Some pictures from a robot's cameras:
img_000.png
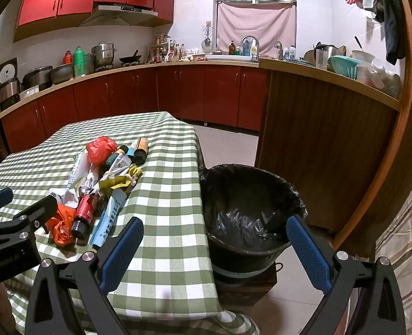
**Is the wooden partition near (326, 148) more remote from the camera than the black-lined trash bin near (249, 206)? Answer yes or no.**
yes

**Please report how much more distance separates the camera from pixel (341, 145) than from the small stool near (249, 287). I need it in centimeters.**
Pixel (341, 145) is 13.8 cm farther back.

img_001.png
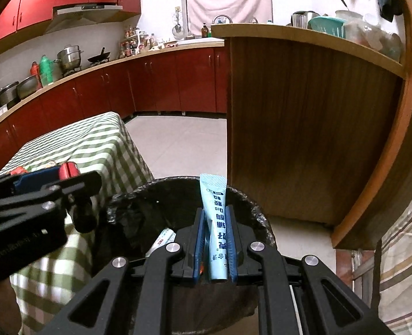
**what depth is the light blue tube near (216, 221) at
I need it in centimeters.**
Roughly 11.1 cm.

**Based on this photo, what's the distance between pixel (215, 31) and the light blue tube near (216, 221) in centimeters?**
About 46.3 cm apart.

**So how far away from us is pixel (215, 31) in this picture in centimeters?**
I'd estimate 36.0 cm.

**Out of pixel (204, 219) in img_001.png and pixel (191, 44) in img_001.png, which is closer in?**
Pixel (204, 219) in img_001.png is the nearer one.

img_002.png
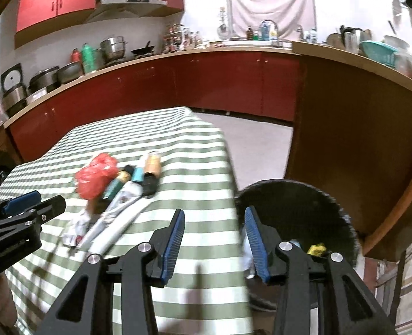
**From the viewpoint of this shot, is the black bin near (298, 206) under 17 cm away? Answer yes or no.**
no

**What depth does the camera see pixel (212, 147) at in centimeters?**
About 29.1 cm from the camera.

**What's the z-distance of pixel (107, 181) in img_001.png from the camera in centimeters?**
Roughly 21.8 cm from the viewpoint.

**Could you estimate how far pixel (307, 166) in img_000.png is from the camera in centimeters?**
Around 64.2 cm.

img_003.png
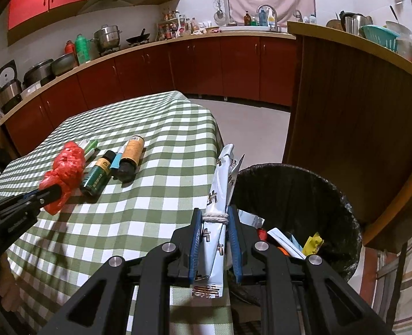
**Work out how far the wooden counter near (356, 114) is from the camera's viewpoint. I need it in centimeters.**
Its depth is about 37.7 cm.

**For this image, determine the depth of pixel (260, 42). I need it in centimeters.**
About 122.7 cm.

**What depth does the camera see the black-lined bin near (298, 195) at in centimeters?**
27.2 cm, roughly.

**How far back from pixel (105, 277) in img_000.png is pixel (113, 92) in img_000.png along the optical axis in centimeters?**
Estimated 140.9 cm.

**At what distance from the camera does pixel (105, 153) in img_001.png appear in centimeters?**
Depth: 24.0 cm.

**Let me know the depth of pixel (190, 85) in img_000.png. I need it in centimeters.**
I'd say 183.9 cm.

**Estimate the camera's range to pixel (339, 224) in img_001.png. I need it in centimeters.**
Roughly 60.2 cm from the viewpoint.

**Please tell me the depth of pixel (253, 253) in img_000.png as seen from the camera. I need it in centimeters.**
The depth is 21.9 cm.

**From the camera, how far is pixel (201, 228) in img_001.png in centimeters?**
Maybe 9.8 cm.

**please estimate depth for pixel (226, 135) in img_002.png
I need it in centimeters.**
Roughly 158.0 cm.

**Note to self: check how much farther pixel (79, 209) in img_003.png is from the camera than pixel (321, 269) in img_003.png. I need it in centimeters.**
Around 11.9 cm, I think.

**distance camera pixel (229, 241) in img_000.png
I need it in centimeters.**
Looks like 34.4 cm.

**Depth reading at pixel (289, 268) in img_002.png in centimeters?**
5.9 cm from the camera.

